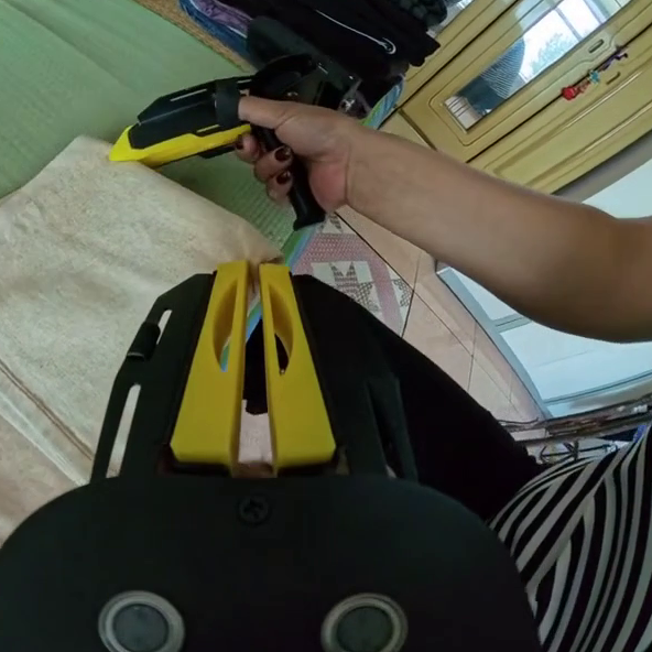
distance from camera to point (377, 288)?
The z-distance from the camera to point (377, 288) is 68.2 in.
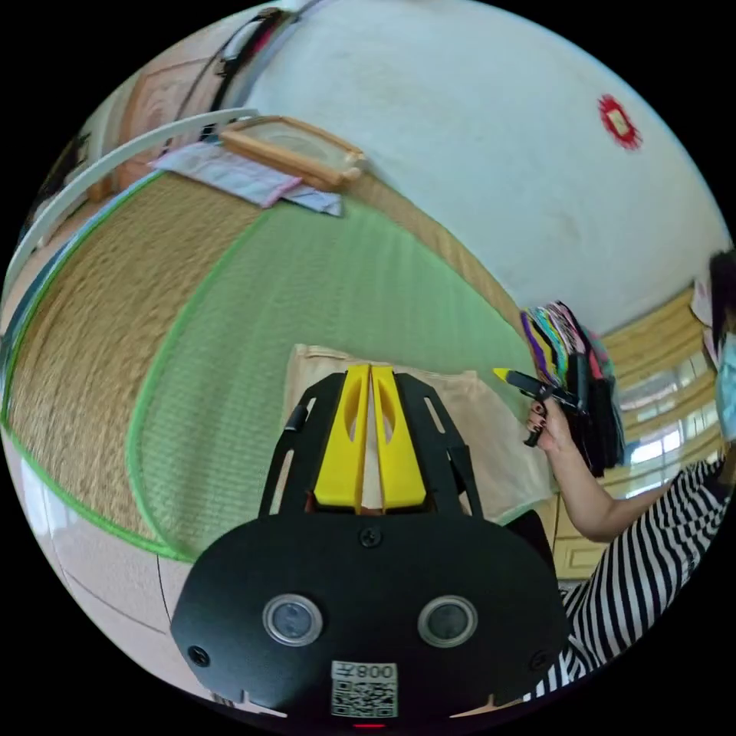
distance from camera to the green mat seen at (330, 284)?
The z-distance from the camera to the green mat seen at (330, 284) is 15.9 in.
